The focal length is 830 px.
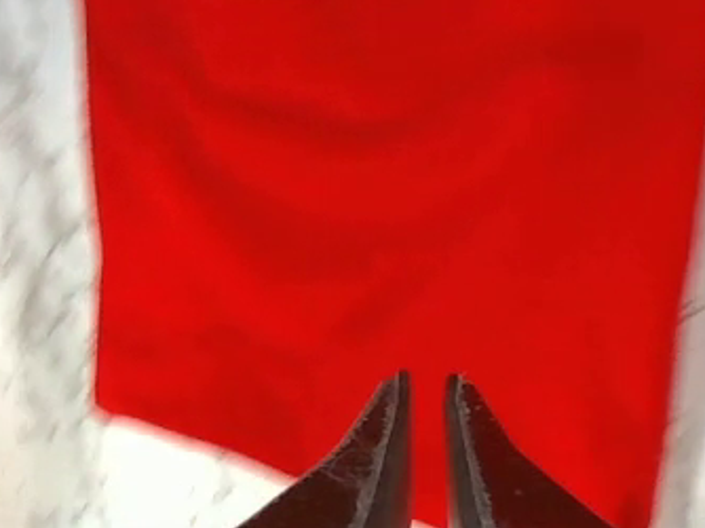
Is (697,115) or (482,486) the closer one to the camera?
(482,486)

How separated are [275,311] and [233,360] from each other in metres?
0.035

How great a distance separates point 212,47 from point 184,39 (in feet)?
0.047

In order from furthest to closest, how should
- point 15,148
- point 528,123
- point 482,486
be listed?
point 15,148 → point 528,123 → point 482,486

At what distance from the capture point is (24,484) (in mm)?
482

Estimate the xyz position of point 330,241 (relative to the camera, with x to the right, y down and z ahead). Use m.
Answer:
(-0.007, -0.007, 0.283)

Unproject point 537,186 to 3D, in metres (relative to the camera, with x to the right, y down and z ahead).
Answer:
(0.053, -0.022, 0.232)

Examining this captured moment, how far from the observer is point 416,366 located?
0.270 meters

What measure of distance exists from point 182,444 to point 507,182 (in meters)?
0.225

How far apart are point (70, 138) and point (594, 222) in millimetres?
244

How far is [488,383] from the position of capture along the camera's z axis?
0.832 ft

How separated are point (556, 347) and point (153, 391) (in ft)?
0.621

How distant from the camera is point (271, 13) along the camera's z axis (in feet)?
0.886

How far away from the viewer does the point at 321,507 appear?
9.0cm

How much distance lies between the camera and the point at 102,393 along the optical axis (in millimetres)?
375

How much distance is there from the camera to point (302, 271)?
294 mm

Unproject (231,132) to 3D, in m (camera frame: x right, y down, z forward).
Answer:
(-0.042, -0.046, 0.297)

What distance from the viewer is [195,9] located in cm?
29.2

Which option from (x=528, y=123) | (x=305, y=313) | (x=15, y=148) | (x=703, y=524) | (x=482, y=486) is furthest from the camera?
(x=15, y=148)

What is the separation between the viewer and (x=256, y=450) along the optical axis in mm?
335

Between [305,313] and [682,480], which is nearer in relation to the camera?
[682,480]

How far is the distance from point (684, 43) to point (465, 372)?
0.116m

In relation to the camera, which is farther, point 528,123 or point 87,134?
point 87,134
